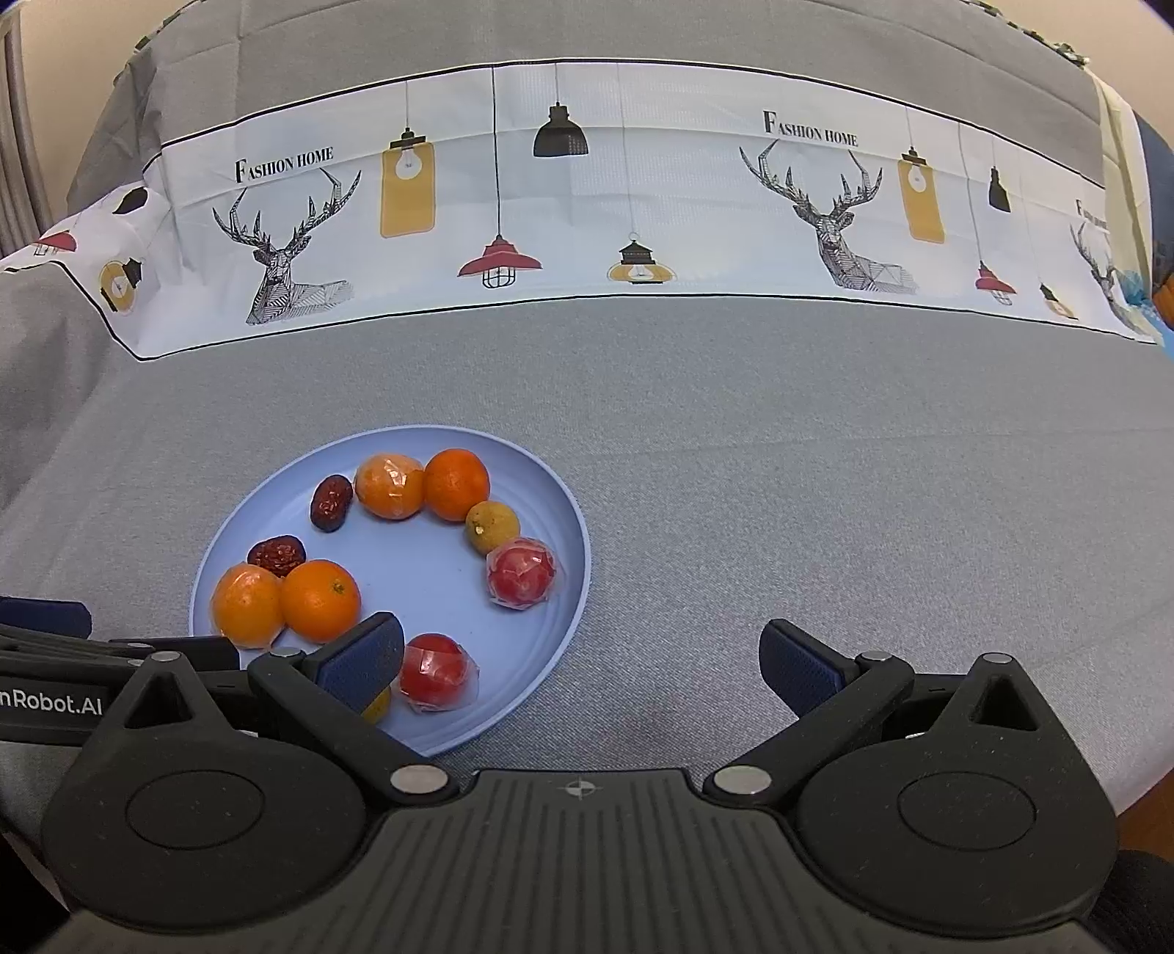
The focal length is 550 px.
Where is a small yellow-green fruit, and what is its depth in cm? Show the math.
Position in the image: (491, 525)
Edges: (467, 538), (512, 511)
Size in the image = sqrt((512 - 467)^2 + (538 - 511)^2) = 52 px
Actual size: about 2.6 cm
Distance from the camera = focal length * actual size / size in the image = 550 * 2.6 / 52 = 27.5 cm
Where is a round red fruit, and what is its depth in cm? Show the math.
Position in the image: (519, 571)
Edges: (521, 538), (521, 609)
Size in the image = 609 - 538 = 71 px
Actual size: about 3.1 cm
Distance from the camera = focal length * actual size / size in the image = 550 * 3.1 / 71 = 24.0 cm
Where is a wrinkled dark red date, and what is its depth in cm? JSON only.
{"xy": [332, 498], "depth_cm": 27.9}
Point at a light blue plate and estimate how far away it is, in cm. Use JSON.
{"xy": [417, 568], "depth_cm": 26.5}
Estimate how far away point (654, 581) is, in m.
0.26
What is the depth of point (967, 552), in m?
0.26
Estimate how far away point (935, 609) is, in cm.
23.7
